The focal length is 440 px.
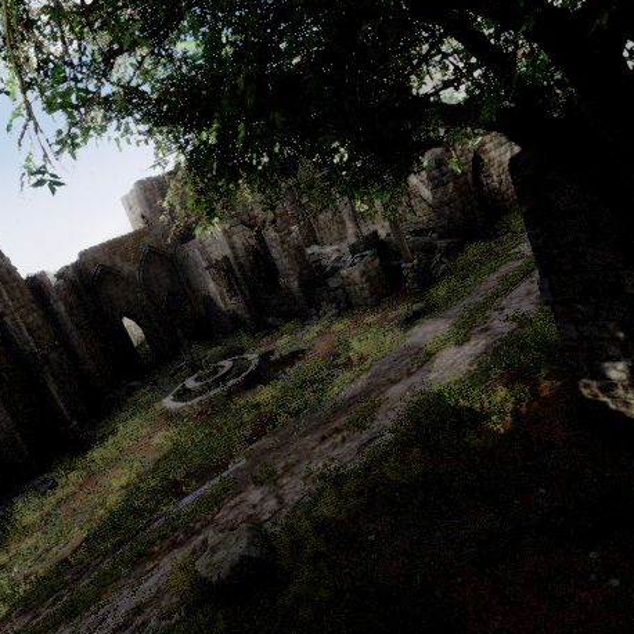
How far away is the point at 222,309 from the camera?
31422 mm

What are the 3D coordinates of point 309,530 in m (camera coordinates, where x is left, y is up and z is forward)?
(0.17, -3.70, 7.94)

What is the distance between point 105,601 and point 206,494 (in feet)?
9.18

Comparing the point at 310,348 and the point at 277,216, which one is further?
the point at 277,216

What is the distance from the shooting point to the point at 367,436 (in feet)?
33.4

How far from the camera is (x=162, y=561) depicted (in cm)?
886

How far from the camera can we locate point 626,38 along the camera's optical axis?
4.34 metres

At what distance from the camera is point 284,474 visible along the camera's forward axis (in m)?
10.1

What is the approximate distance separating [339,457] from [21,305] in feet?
67.2

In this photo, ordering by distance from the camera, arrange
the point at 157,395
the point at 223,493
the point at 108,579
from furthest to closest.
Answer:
the point at 157,395, the point at 223,493, the point at 108,579

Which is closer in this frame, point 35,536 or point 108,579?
point 108,579

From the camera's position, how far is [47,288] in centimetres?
2448

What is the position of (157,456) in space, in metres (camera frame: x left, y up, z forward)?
(5.14, -4.42, 13.89)

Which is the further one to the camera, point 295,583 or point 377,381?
point 377,381

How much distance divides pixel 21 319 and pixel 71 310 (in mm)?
5709

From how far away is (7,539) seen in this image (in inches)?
497

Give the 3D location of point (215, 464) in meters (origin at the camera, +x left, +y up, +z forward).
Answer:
(2.75, -3.91, 11.80)

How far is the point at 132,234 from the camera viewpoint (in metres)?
32.1

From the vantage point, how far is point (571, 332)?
7.53 m

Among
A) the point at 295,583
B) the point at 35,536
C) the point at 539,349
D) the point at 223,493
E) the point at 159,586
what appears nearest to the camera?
the point at 295,583

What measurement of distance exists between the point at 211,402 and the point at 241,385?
4.17ft

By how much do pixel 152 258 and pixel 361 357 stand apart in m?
24.2

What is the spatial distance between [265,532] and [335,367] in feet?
24.1
